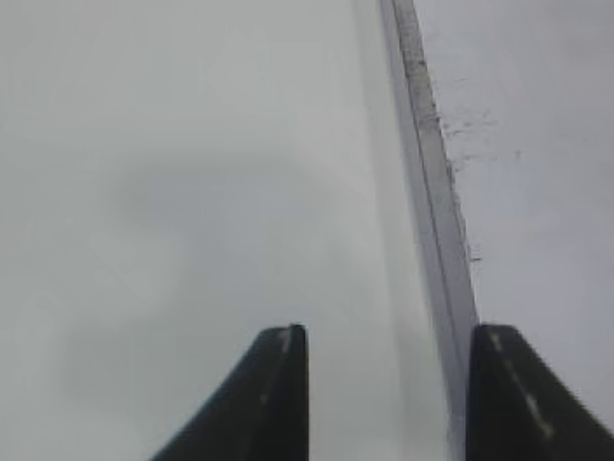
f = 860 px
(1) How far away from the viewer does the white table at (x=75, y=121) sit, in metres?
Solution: 0.437
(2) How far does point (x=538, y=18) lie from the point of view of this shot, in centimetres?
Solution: 42.9
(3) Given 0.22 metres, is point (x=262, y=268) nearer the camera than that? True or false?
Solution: False.
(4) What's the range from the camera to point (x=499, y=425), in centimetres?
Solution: 9.6
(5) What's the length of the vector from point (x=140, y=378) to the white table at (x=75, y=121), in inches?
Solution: 5.8
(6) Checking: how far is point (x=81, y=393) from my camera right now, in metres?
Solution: 0.357
